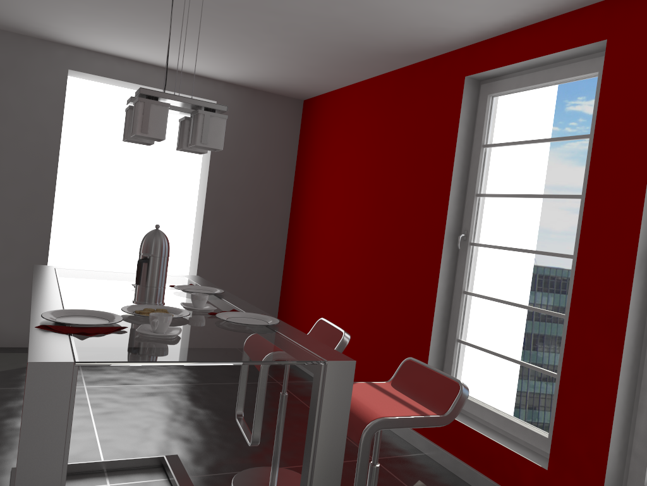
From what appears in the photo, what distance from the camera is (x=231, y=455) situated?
3166 millimetres

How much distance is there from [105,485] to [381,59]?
321cm

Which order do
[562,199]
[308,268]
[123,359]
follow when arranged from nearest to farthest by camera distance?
[123,359] < [562,199] < [308,268]

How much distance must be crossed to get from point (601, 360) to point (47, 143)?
444cm

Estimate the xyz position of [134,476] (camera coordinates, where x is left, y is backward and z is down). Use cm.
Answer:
(94, -279, 116)

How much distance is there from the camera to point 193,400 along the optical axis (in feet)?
13.1

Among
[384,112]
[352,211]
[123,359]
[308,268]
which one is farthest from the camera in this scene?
[308,268]

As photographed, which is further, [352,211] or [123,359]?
[352,211]

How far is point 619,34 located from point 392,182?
1.87 metres

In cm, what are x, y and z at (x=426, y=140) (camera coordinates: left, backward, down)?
(-71, -386, -70)

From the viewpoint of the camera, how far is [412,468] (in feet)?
10.8

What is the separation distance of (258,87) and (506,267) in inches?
126

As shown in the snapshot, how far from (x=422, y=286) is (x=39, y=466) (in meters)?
2.86

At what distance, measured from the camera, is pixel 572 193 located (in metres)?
2.92

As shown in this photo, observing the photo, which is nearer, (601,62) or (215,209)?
(601,62)

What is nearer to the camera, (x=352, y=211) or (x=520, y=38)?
(x=520, y=38)

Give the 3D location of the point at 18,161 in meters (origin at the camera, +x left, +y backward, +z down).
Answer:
(2.54, -4.66, -0.68)

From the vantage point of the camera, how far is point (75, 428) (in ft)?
10.8

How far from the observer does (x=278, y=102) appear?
5659 mm

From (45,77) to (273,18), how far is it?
234cm

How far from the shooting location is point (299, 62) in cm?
441

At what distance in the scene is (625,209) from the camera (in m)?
2.51

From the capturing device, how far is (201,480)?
2834 millimetres
